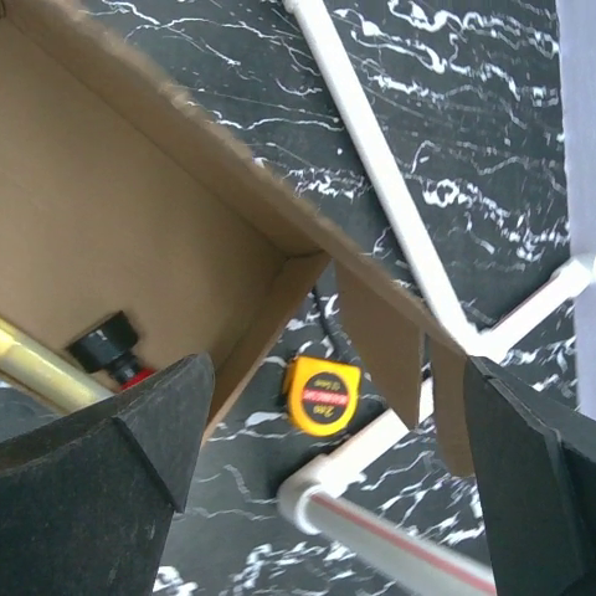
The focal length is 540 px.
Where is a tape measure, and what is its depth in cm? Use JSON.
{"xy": [323, 381], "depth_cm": 41.1}
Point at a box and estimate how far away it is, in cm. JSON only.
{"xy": [45, 189], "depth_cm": 34.1}
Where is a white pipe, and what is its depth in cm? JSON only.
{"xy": [337, 83], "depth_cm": 43.4}
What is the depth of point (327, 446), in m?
0.43
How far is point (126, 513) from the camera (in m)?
0.09
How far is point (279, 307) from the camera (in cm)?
37.7
